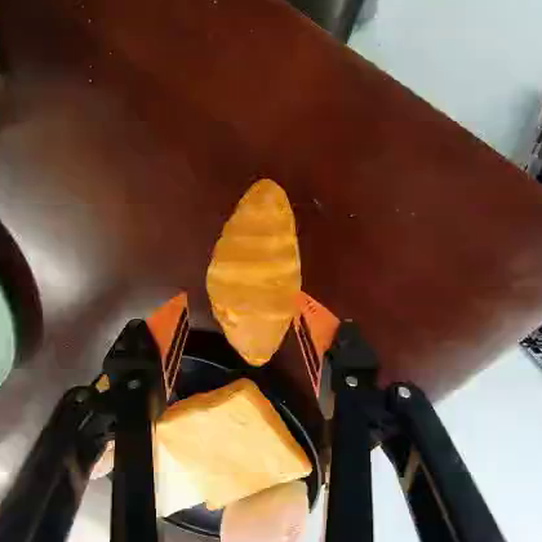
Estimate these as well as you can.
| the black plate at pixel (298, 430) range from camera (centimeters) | 27.1 |
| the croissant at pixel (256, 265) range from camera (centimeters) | 19.7 |
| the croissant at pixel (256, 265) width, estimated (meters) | 0.063 |
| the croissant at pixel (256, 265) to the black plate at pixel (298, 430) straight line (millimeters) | 171 |
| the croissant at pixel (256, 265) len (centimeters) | 13.1 |
